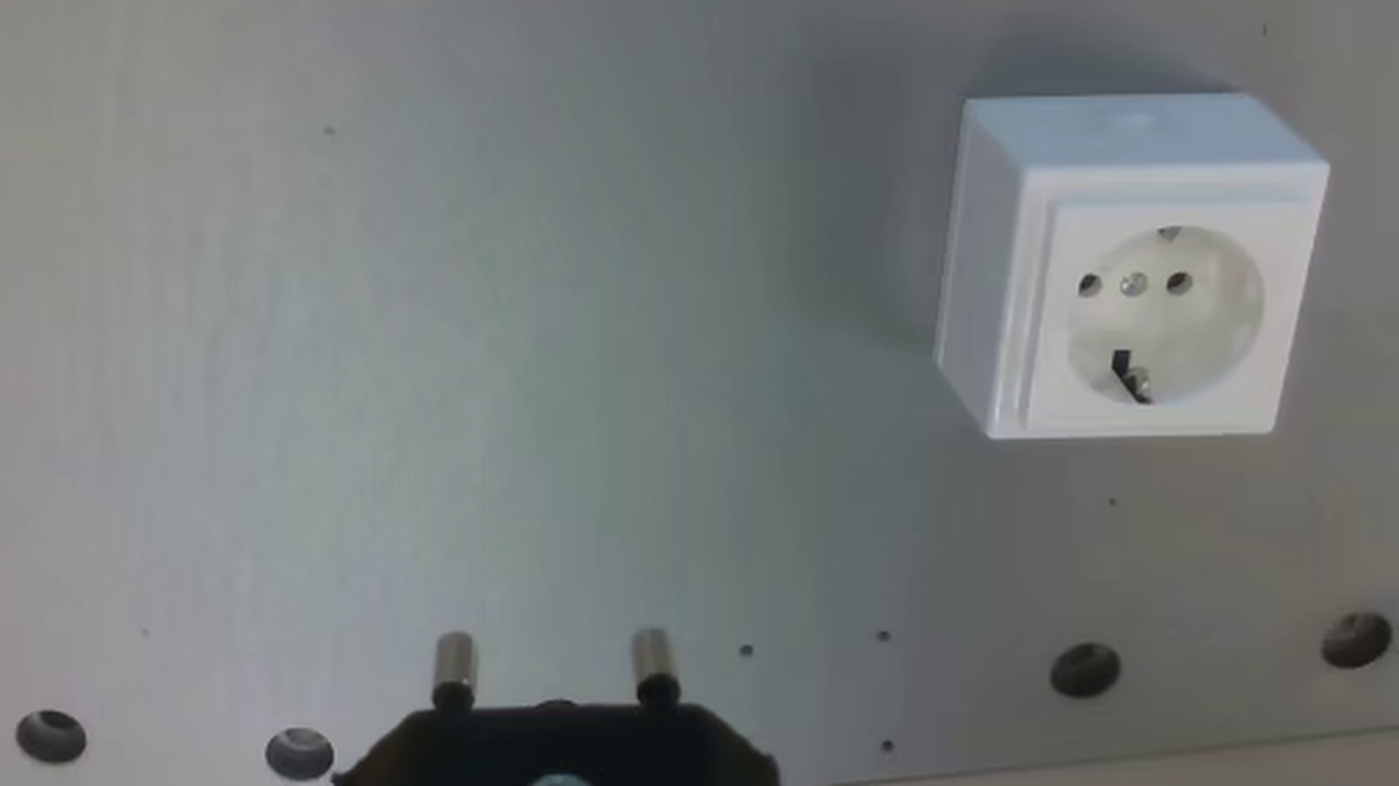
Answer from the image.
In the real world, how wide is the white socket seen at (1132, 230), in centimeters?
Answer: 7.3 cm
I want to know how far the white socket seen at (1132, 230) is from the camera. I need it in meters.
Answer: 0.333 m
